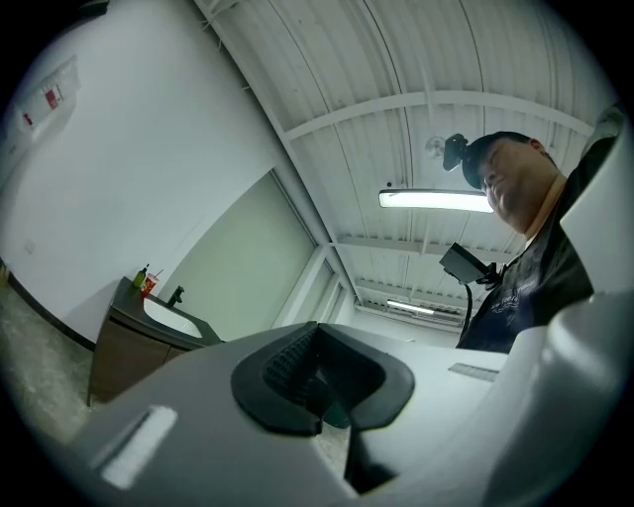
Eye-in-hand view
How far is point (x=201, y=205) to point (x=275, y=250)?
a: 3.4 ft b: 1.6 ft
a: 3.4 ft
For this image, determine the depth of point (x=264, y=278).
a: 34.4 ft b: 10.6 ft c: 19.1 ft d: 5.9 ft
d: 5.9 ft
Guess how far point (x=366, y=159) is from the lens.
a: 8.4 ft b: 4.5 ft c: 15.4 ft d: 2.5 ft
b: 4.5 ft
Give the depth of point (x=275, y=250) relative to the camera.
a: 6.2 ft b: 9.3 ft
a: 6.2 ft
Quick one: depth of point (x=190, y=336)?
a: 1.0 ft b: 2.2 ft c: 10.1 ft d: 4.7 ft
b: 2.2 ft
